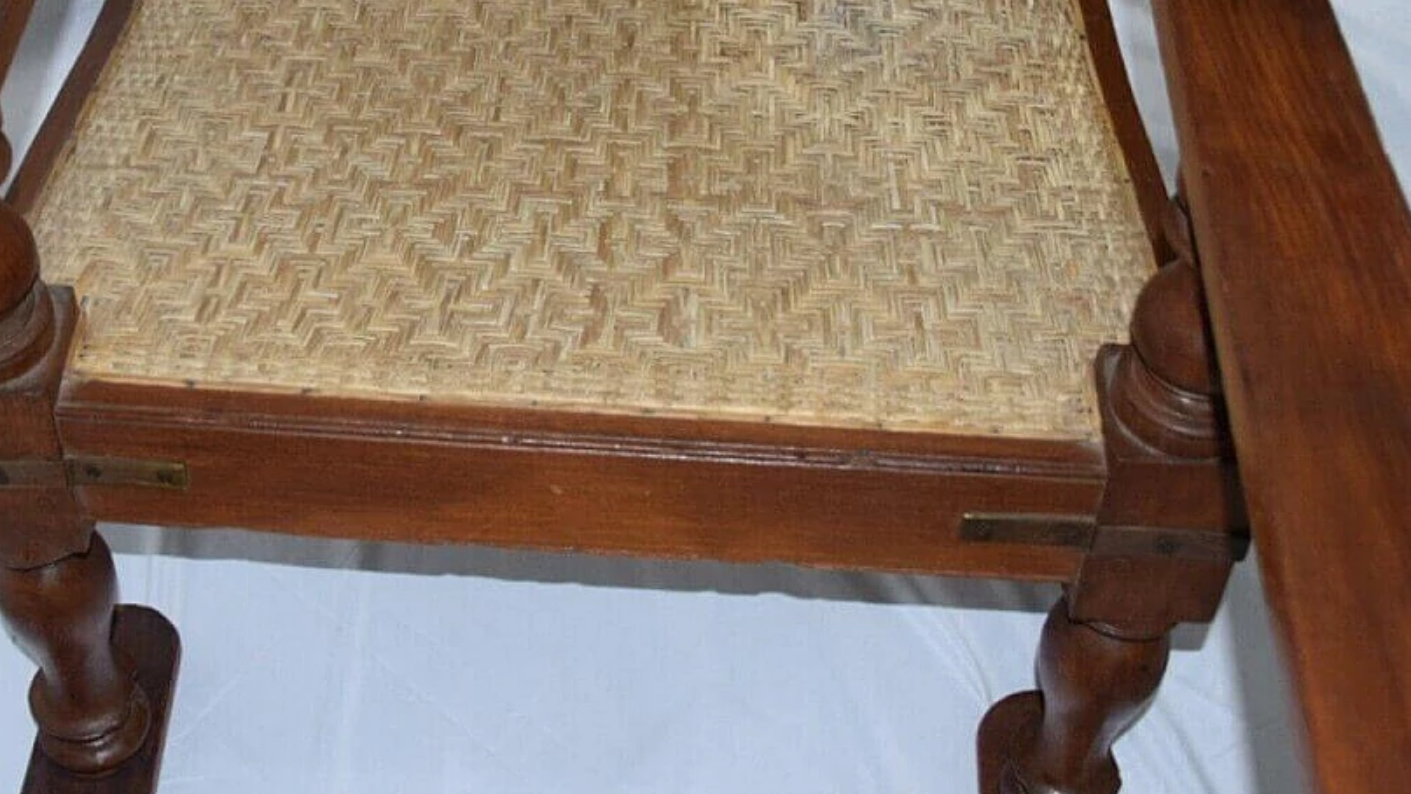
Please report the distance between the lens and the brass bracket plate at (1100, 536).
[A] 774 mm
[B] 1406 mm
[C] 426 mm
[B]
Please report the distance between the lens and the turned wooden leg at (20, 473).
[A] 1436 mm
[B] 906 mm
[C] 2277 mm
[A]
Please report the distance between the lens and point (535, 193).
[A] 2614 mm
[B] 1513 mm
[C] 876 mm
[B]
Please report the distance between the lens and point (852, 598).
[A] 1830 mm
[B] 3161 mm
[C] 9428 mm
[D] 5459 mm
[A]
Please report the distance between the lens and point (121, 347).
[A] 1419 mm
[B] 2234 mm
[A]
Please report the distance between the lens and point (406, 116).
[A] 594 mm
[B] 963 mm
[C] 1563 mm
[C]
